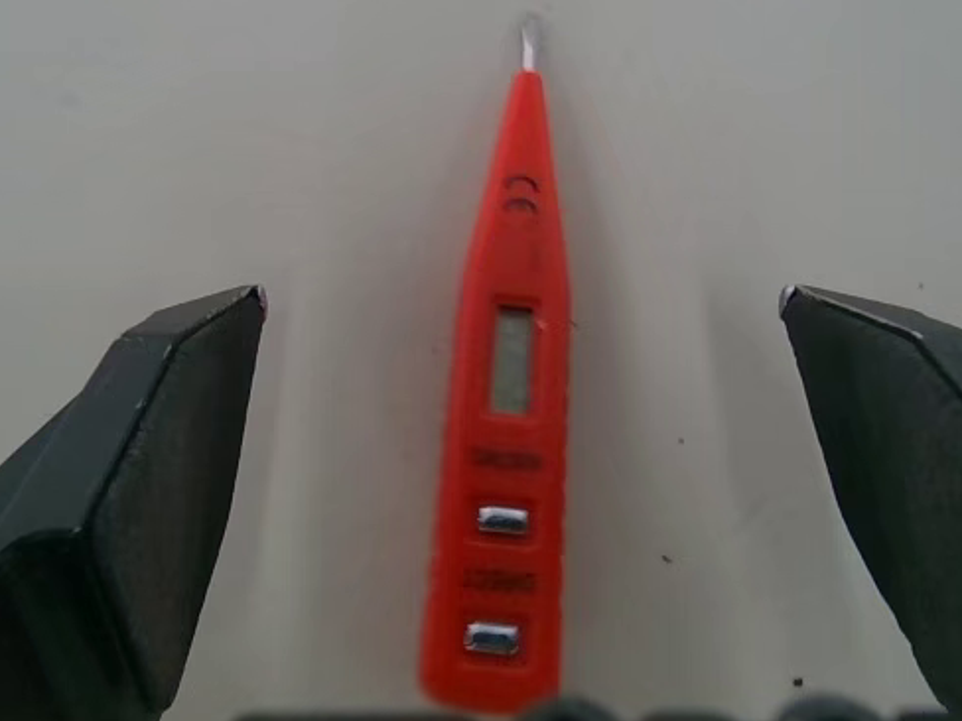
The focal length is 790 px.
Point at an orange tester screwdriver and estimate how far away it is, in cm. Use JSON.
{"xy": [491, 617], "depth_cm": 9.3}
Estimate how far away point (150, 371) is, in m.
0.072
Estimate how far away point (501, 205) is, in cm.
11.5
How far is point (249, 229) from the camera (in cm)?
12.4
